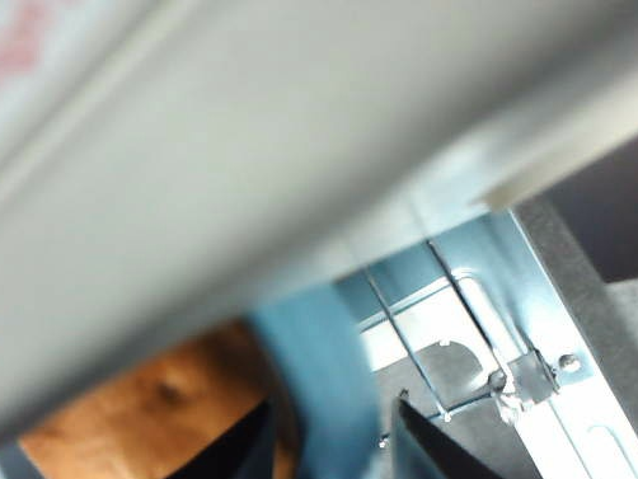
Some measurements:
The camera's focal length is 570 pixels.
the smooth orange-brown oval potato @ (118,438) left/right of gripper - Left
